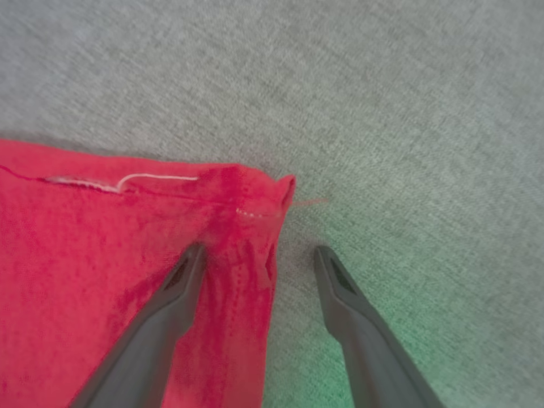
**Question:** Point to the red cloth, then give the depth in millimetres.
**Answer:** (34, 255), 84 millimeters

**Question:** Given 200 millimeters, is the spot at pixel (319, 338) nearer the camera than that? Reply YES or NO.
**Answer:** YES

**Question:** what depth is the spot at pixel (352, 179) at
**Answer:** 99 millimeters

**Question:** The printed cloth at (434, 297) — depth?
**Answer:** Not in the image

